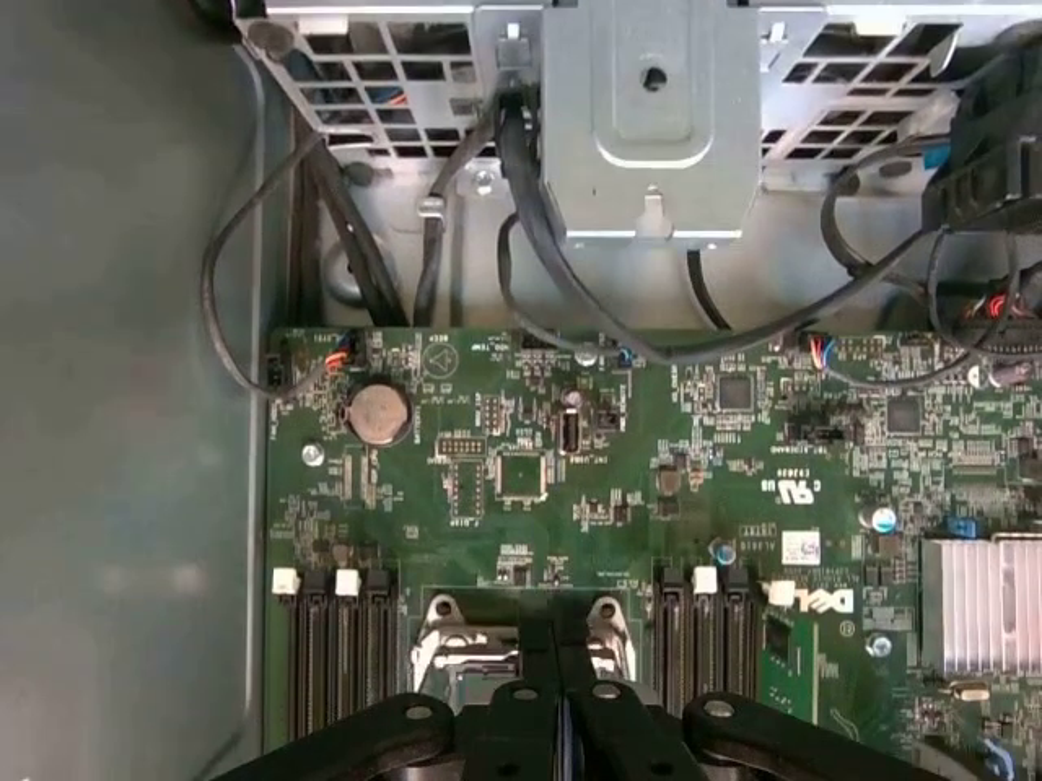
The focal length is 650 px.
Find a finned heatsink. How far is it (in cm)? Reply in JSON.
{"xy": [980, 601], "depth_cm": 20.8}
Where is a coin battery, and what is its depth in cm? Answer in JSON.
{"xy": [378, 412], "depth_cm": 21.8}
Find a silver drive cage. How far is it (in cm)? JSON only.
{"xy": [653, 113], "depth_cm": 14.3}
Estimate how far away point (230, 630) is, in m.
0.204
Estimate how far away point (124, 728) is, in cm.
15.1
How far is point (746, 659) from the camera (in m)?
0.214
